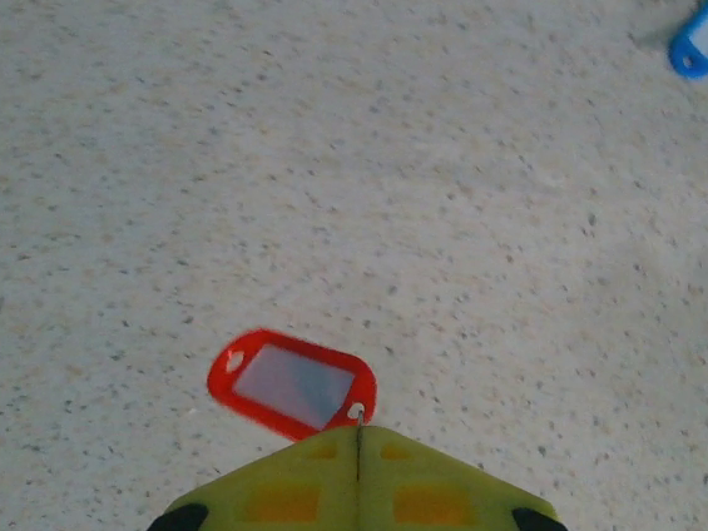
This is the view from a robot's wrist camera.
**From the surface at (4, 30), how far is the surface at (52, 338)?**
That's roughly 145 mm.

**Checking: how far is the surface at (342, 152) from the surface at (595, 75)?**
roughly 121 mm

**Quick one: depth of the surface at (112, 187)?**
Around 221 mm.

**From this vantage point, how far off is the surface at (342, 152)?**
221 mm, roughly.

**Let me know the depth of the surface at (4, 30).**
That's 226 mm.

